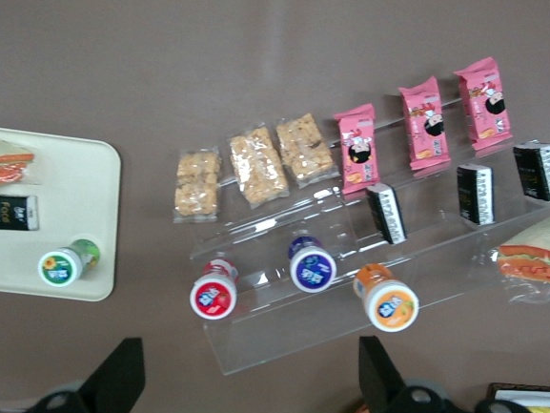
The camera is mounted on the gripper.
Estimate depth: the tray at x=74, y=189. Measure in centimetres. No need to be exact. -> About 59 centimetres.
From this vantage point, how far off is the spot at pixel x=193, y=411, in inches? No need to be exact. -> About 26 inches.
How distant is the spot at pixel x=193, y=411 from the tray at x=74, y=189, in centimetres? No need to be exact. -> About 44 centimetres.
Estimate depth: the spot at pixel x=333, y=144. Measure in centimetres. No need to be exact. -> About 58 centimetres.
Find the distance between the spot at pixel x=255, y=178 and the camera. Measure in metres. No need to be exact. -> About 0.55 metres.
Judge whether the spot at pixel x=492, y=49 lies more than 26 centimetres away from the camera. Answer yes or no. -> Yes.
